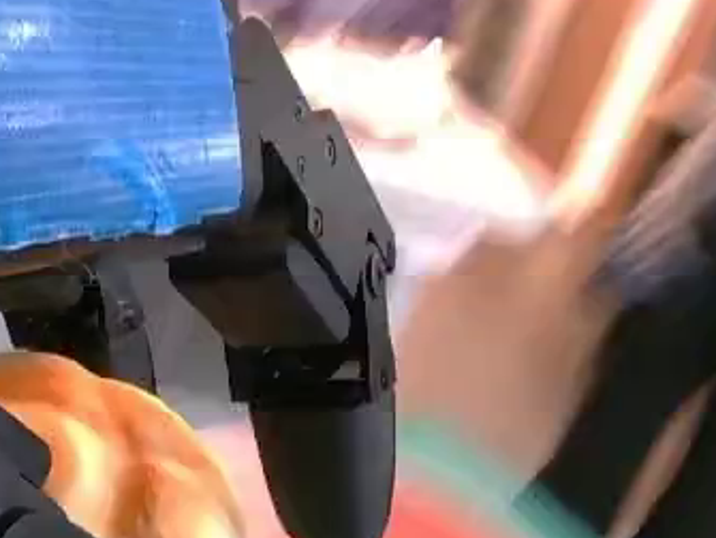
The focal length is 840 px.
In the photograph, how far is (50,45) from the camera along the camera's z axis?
0.066 meters

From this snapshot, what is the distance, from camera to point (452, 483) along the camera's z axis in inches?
24.72

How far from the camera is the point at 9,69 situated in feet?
0.206

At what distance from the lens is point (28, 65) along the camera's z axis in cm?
6.4

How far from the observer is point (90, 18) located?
69 mm

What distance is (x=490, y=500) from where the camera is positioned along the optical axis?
2.043ft

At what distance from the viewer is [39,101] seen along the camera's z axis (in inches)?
2.55

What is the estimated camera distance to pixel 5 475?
0.273 ft
